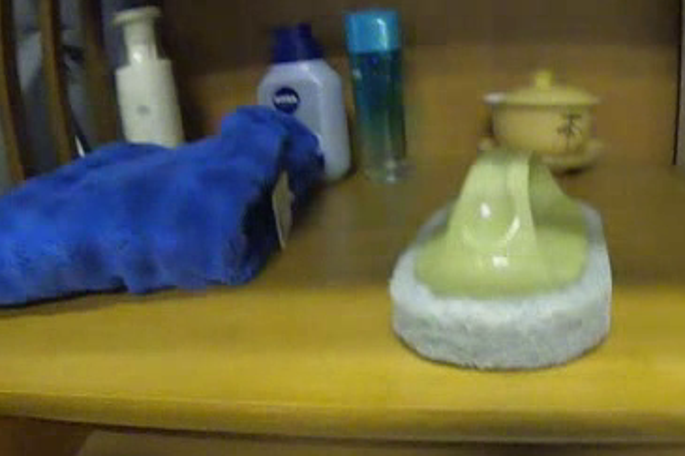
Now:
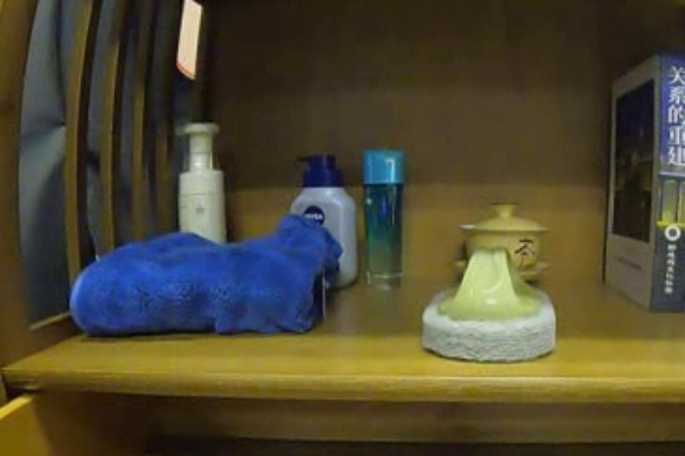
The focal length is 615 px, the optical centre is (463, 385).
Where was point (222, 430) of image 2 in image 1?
hidden
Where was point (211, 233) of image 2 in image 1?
[159, 135]
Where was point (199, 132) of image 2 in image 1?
[136, 18]
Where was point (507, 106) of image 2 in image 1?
out of view
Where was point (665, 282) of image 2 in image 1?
out of view
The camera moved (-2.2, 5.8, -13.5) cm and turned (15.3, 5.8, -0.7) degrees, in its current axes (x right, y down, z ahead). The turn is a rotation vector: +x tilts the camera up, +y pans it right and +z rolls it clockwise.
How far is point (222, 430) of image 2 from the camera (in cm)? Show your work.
Same point in image 1: hidden, so can't triangulate
Depth by eye ≈ 48.9 cm
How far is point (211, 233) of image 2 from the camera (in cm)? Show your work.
Same point in image 1: (159, 135)
Lens distortion: too large to triangulate
Depth by eye ≈ 53.2 cm
